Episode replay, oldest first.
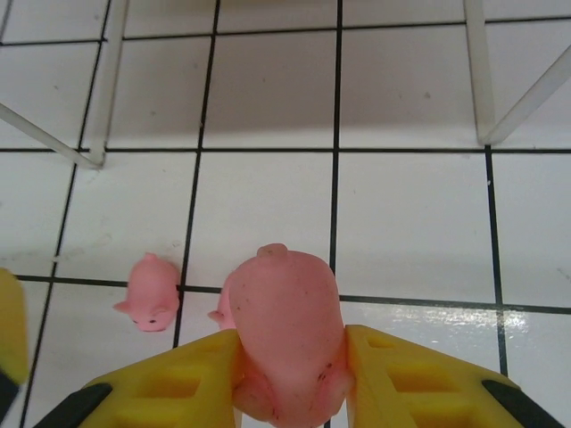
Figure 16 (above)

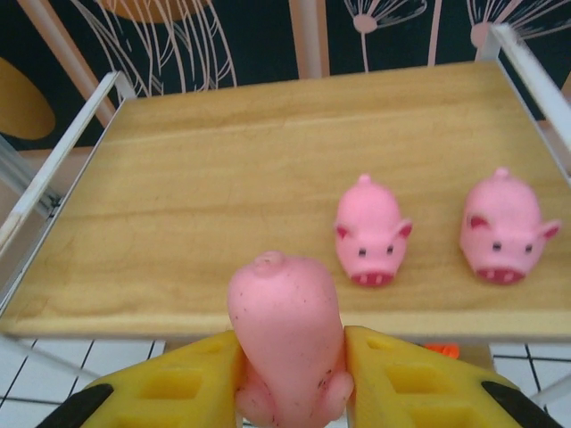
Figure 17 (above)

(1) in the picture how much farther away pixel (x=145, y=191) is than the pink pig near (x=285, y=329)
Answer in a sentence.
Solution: From the viewpoint, pixel (x=145, y=191) is farther than the pink pig near (x=285, y=329) by approximately 6 in.
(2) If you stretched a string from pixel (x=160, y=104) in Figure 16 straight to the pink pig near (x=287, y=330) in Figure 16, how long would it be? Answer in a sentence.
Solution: Pixel (x=160, y=104) in Figure 16 and the pink pig near (x=287, y=330) in Figure 16 sit about 10 in from each other.
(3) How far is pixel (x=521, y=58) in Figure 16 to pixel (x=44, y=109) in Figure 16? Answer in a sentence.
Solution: The distance separating pixel (x=521, y=58) in Figure 16 and pixel (x=44, y=109) in Figure 16 is roughly 14 in.
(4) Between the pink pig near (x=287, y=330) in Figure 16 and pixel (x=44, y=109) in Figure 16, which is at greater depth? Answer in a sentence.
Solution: Of the pink pig near (x=287, y=330) in Figure 16 and pixel (x=44, y=109) in Figure 16, the one farther from the camera is pixel (x=44, y=109) in Figure 16.
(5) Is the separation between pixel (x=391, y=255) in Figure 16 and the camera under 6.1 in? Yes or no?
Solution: No.
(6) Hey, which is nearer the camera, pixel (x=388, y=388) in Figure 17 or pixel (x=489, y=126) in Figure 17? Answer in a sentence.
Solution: Comparing how far pixel (x=388, y=388) in Figure 17 and pixel (x=489, y=126) in Figure 17 are from the camera, the nearer is pixel (x=388, y=388) in Figure 17.
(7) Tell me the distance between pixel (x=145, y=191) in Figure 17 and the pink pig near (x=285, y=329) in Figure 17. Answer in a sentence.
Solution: The straight-line distance between pixel (x=145, y=191) in Figure 17 and the pink pig near (x=285, y=329) in Figure 17 is 7 in.
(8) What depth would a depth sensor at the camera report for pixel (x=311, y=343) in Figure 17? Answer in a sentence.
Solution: From where the picture was taken, pixel (x=311, y=343) in Figure 17 is about 3 in away.
